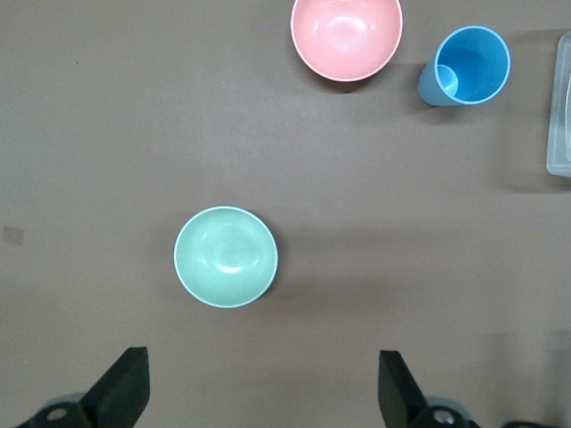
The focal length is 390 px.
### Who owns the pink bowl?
The photo doesn't show who owns it, so I can't tell.

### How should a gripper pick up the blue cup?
Grip it gently by its sides so that it isn't squashed and doesn't roll away.

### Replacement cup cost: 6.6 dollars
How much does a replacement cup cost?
6.6 dollars

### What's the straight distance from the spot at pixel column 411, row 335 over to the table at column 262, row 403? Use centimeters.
About 25 centimeters.

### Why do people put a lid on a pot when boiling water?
A lid keeps heat and steam in, so the water boils sooner.

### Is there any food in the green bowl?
No, it's empty.

